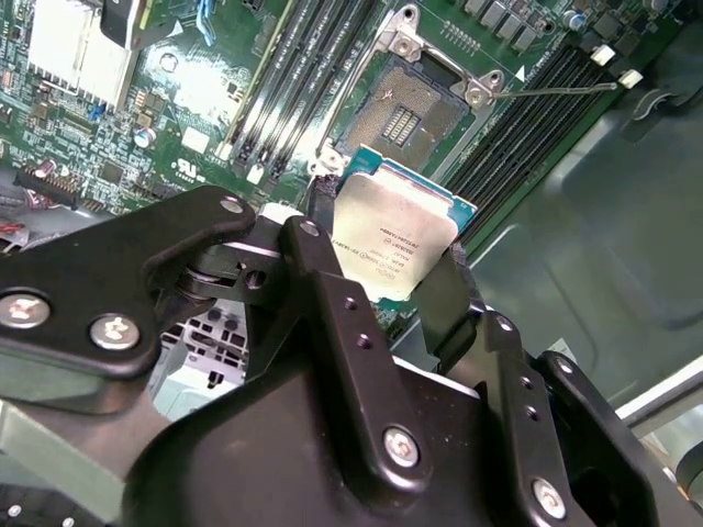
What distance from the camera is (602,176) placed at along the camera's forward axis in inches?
8.87

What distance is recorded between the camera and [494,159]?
9.91 inches

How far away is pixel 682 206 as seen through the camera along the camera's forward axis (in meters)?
0.176

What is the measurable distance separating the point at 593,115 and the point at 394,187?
0.165 metres

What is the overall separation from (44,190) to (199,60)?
0.423 feet

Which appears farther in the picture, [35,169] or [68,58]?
[35,169]

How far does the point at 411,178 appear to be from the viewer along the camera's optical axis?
14.6 centimetres

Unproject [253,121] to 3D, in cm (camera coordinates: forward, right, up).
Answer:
(23.8, -5.3, 7.7)

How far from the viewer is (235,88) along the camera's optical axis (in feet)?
0.755

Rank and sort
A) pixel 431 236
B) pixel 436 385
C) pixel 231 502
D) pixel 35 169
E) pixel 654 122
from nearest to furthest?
1. pixel 231 502
2. pixel 436 385
3. pixel 431 236
4. pixel 654 122
5. pixel 35 169

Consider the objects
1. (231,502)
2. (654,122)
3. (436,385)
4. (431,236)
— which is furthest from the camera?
(654,122)

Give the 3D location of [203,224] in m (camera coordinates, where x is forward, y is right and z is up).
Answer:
(0.094, -0.032, 0.008)

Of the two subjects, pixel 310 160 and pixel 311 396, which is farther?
pixel 310 160

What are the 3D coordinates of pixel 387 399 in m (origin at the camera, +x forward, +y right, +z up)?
(0.069, 0.006, -0.022)

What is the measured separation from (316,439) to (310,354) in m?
0.019

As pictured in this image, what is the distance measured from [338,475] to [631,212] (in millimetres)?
196

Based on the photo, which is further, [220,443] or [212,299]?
[212,299]

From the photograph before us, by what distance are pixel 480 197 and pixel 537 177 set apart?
35 millimetres

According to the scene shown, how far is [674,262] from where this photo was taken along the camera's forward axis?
16.8 centimetres

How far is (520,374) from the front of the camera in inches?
3.80

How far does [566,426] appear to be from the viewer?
103 mm

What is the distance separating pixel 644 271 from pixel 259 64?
203 millimetres

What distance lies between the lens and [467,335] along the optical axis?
0.124 metres
